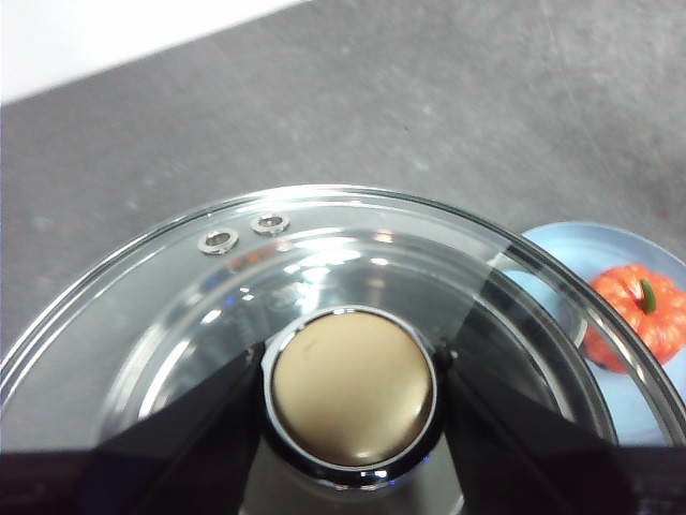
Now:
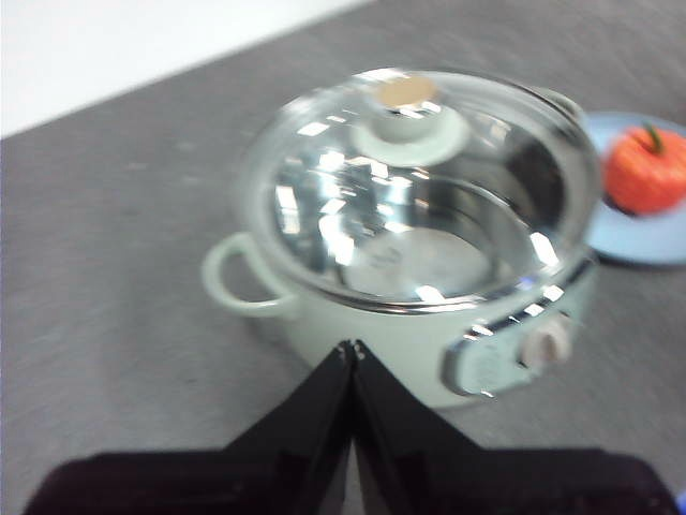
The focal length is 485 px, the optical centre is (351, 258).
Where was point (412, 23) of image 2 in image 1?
[347, 45]
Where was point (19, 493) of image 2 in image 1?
out of view
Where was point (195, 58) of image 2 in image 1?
[61, 71]
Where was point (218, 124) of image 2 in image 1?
[89, 185]
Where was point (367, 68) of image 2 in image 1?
[292, 109]
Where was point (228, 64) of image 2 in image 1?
[108, 85]
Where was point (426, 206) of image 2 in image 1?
hidden
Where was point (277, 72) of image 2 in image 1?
[173, 104]
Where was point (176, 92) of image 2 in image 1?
[32, 125]
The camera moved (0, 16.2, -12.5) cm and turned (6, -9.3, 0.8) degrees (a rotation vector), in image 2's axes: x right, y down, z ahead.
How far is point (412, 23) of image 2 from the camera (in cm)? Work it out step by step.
In image 1: (347, 45)
Lens distortion: small
Corrected for the turn = (347, 45) rotated by (-6, 9.3, -0.8) degrees = (422, 101)
Shift in y = 101 − 23 = 78 px
Pixels from centre = 101 − 258 = -157 px
Depth = (focal length × move down − pixels from centre × move ahead) ÷ shift = (485 × 16.2 − (-157) × (-12.5)) ÷ 78 = (7857 − 1962.5) ÷ 78 = 5894.5 ÷ 78 = 75.6 cm
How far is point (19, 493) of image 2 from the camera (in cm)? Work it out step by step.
In image 1: out of view, so can't triangulate
Depth by eye ≈ 36.0 cm
